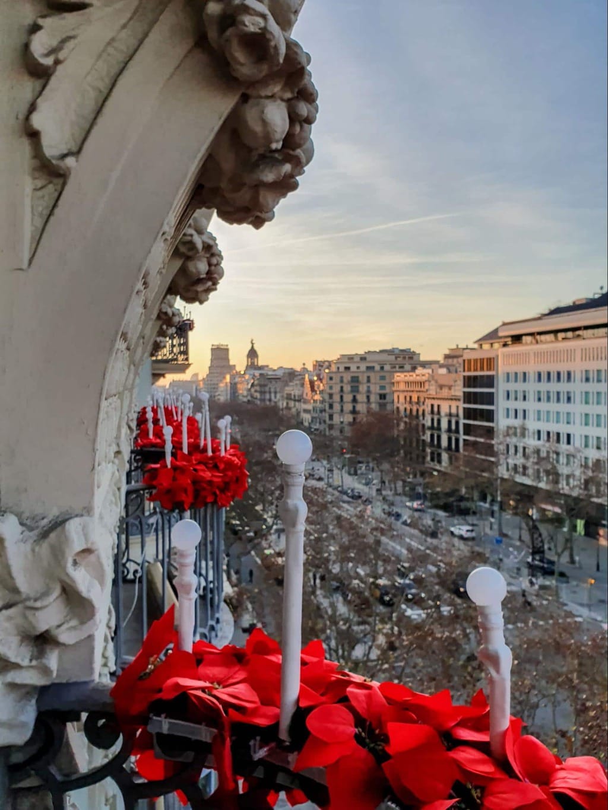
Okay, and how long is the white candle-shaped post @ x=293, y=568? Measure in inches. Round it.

18 inches

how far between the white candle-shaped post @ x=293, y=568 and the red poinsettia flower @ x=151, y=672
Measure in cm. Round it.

31 centimetres

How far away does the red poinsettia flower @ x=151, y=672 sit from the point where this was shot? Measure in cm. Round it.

144 centimetres

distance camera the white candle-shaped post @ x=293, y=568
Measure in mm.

1342 millimetres

